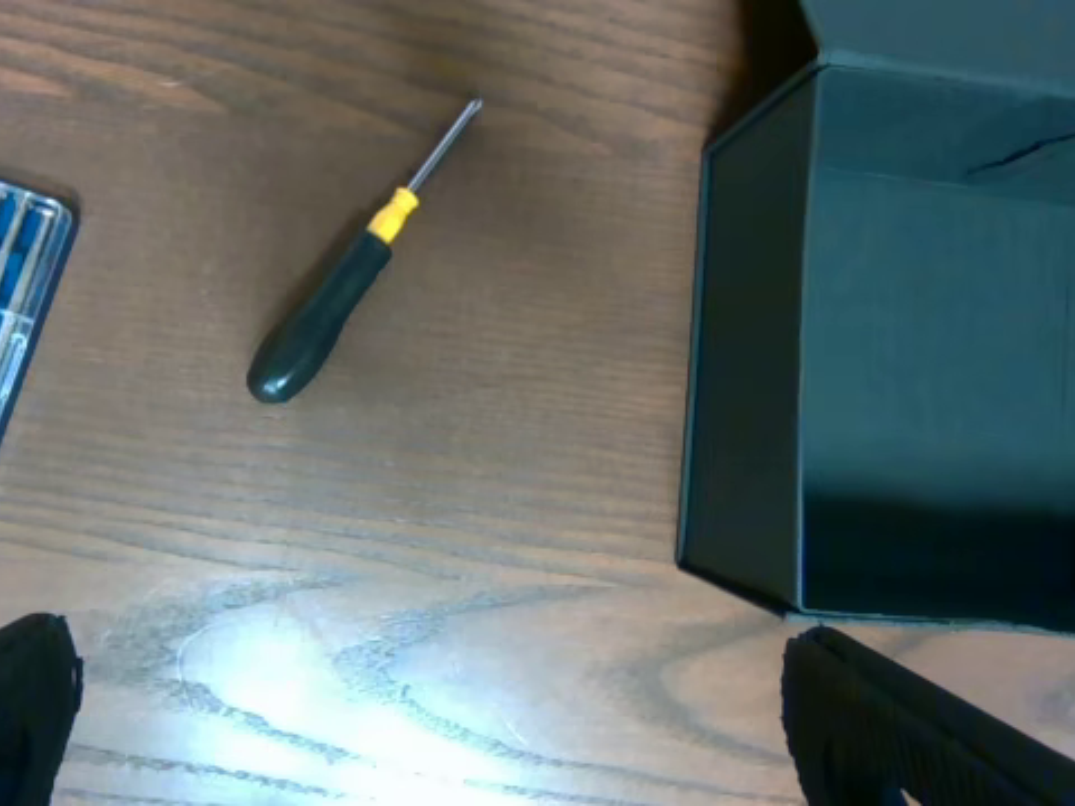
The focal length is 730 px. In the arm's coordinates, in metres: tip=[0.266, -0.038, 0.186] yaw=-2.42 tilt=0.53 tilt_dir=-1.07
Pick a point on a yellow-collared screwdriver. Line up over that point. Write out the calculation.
Yellow-collared screwdriver: pixel (298, 345)
Going straight down, the gripper lands at: (367, 519)
Gap right in the picture ≈ -0.027 m
Gap up in the picture ≈ 0.066 m
Picture right, in the arm's axes = (cos(yaw), sin(yaw)) = (cos(-2.42), sin(-2.42)) = (-0.751, -0.661)
Picture up, in the arm's axes = (-sin(yaw), cos(yaw)) = (0.661, -0.751)
Move = gap right * picture right + gap up * picture up = -0.027 * (-0.751, -0.661) + 0.066 * (0.661, -0.751) = (0.064, -0.032) m
Goal = tip + move = (0.266, -0.038) + (0.064, -0.032) = (0.330, -0.070) m
Distance to move = sqrt(0.064^2 + (-0.032)^2) = 0.072 m
Lined up already (within 0.02 m)? 0.072 >= 0.02, so no
